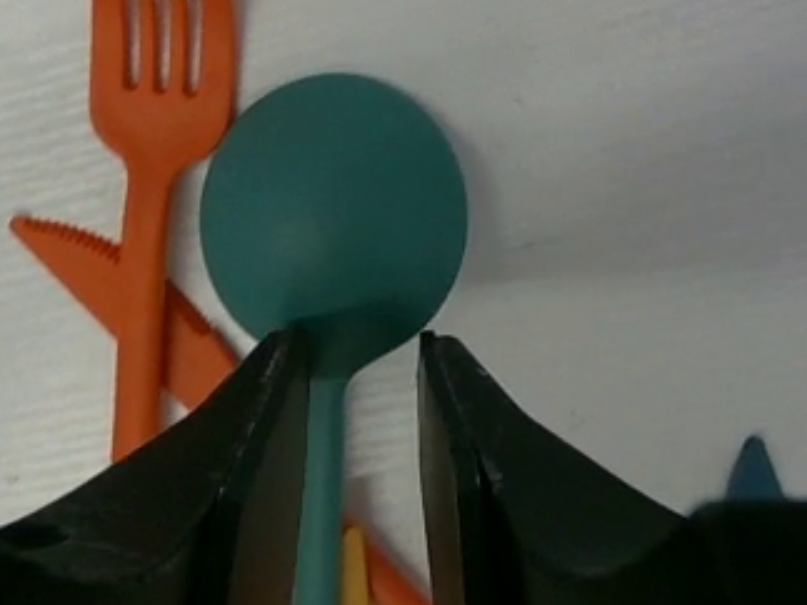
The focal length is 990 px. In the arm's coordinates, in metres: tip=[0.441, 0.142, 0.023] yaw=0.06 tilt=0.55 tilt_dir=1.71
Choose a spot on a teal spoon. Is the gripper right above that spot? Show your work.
Teal spoon: pixel (336, 196)
Going straight down, the gripper lands at: (362, 332)
Error right in the image: about -0.004 m
Error up in the image: about 0.023 m
Image right, in the arm's axes = (cos(yaw), sin(yaw)) = (cos(0.06), sin(0.06)) = (0.998, 0.060)
Image up, in the arm's axes = (-sin(yaw), cos(yaw)) = (-0.060, 0.998)
Move = error right * image right + error up * image up = -0.004 * (0.998, 0.060) + 0.023 * (-0.060, 0.998) = (-0.005, 0.023) m
Goal = tip + move = (0.441, 0.142) + (-0.005, 0.023) = (0.436, 0.165) m
Length of the move = sqrt((-0.005)^2 + 0.023^2) = 0.024 m
Lined up (within 0.02 m)? 0.024 >= 0.02, so no
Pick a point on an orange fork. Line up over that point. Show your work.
Orange fork: pixel (158, 108)
Going straight down, the gripper lands at: (362, 332)
Error right in the image: about -0.032 m
Error up in the image: about 0.035 m
Image right, in the arm's axes = (cos(yaw), sin(yaw)) = (cos(0.06), sin(0.06)) = (0.998, 0.060)
Image up, in the arm's axes = (-sin(yaw), cos(yaw)) = (-0.060, 0.998)
Move = error right * image right + error up * image up = -0.032 * (0.998, 0.060) + 0.035 * (-0.060, 0.998) = (-0.034, 0.033) m
Goal = tip + move = (0.441, 0.142) + (-0.034, 0.033) = (0.407, 0.175) m
Length of the move = sqrt((-0.034)^2 + 0.033^2) = 0.047 m
Lined up to begin with (within 0.02 m)? 0.047 >= 0.02, so no
